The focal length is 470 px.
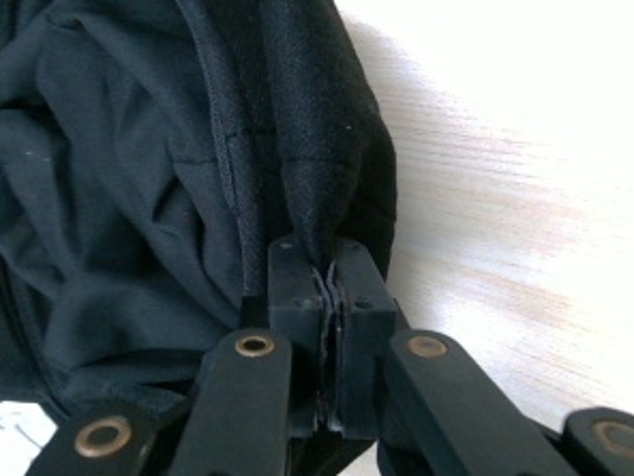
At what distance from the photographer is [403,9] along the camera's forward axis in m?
0.16

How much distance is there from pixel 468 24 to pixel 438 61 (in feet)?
0.04

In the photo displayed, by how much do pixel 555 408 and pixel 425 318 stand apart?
4.8 centimetres

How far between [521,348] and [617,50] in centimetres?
9.2

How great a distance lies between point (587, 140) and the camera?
144 millimetres

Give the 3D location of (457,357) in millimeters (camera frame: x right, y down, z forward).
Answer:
(21, 18, 71)

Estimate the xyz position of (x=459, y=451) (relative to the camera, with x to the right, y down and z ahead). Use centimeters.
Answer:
(1.6, 2.4, 5.3)

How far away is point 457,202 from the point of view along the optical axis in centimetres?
16.1

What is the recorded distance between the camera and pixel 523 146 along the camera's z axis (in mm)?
151

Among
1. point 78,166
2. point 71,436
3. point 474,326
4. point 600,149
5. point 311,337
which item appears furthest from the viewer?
point 78,166

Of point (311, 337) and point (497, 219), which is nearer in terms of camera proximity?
point (311, 337)

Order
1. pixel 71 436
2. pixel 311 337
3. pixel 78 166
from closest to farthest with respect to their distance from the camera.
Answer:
pixel 71 436, pixel 311 337, pixel 78 166

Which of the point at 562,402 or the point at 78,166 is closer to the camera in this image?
the point at 562,402

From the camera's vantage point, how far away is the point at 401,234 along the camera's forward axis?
17.1 cm

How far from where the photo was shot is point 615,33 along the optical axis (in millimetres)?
139

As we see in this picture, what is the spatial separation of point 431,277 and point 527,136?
0.179 feet

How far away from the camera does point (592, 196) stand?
14.5 centimetres

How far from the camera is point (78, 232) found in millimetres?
182

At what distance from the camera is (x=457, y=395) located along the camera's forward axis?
2.46 inches

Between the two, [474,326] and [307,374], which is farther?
[474,326]

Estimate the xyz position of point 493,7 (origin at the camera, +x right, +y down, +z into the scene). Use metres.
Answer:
(0.055, -0.072, 0.151)
